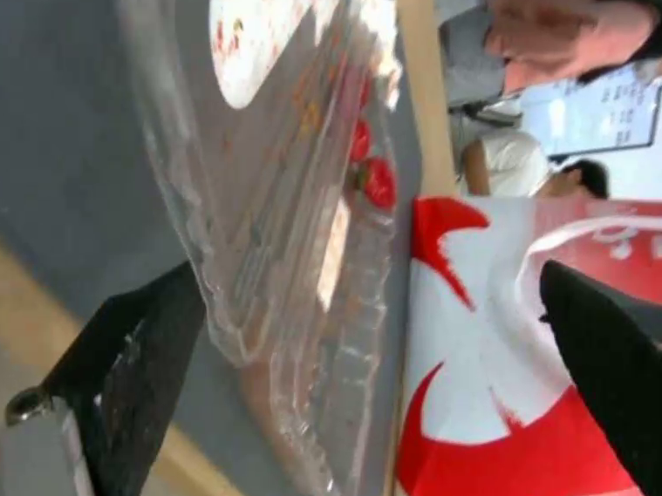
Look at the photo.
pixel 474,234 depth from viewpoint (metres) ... 0.43
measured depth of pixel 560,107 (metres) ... 2.96
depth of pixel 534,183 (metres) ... 2.12
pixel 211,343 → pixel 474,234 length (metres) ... 0.33
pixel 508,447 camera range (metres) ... 0.33
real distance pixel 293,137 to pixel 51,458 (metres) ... 0.18
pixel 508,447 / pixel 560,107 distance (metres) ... 3.13
